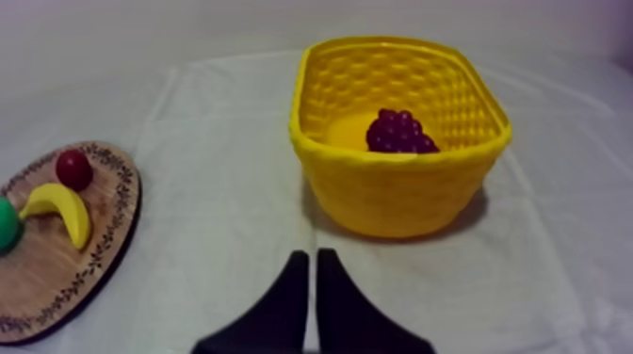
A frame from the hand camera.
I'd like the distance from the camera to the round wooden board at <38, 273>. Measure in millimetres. 295 millimeters.
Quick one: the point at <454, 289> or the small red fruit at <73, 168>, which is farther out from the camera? The small red fruit at <73, 168>.
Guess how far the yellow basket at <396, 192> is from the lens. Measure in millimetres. 263 millimeters.
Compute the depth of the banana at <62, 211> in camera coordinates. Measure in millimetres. 322 millimeters.
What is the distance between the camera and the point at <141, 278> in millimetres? 302 millimeters.
